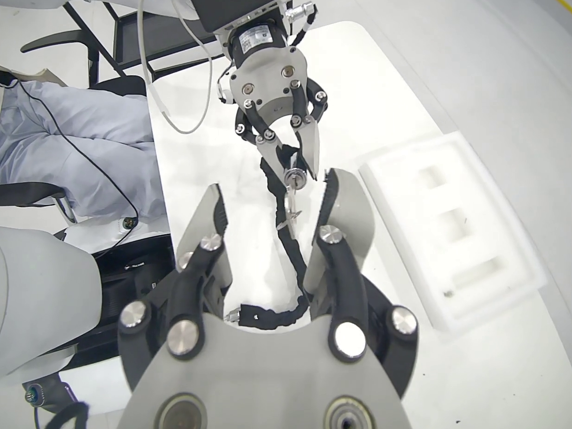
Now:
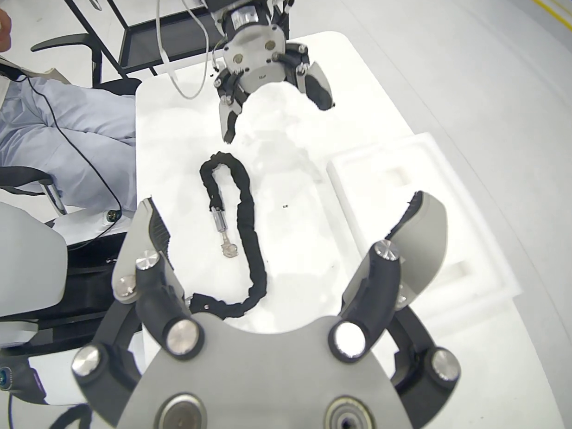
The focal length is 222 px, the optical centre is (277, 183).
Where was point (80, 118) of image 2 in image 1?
[86, 124]
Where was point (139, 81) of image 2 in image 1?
[141, 80]
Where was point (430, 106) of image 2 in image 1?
[435, 91]
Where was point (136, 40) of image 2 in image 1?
[128, 32]
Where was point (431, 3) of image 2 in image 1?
out of view
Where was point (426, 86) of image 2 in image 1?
[429, 69]
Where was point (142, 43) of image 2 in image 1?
[134, 35]
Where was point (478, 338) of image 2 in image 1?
[508, 325]
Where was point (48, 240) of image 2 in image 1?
[80, 263]
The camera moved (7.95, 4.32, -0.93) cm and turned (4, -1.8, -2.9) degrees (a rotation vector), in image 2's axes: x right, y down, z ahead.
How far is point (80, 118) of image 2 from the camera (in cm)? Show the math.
Same point in image 1: (86, 124)
Lens distortion: too large to triangulate
Depth by eye ≈ 62.9 cm
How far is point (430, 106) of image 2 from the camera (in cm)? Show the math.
Same point in image 1: (435, 91)
Lens distortion: too large to triangulate
Depth by eye ≈ 115.2 cm
